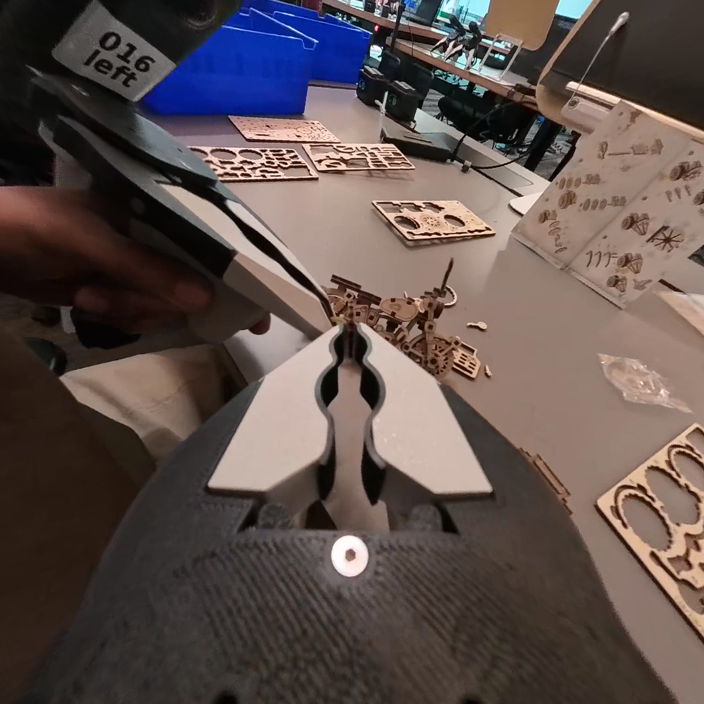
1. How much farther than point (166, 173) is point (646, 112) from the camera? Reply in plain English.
Along the depth axis, point (646, 112) lies beyond point (166, 173) by 21.1 cm.
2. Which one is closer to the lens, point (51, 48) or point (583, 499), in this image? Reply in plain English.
Point (51, 48) and point (583, 499) differ in depth, and the closer of them is point (51, 48).
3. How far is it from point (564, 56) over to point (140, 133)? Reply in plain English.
In the real scene, point (564, 56) and point (140, 133) are separated by 54.2 cm, point to point.
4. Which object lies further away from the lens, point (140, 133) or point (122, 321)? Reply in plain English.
Of the two, point (140, 133) and point (122, 321), the farther is point (122, 321).
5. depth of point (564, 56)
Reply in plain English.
Looking through the camera, point (564, 56) is about 39.1 cm away.
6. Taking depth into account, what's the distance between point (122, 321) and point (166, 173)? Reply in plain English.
A straight line from point (122, 321) to point (166, 173) would be 8.4 cm long.
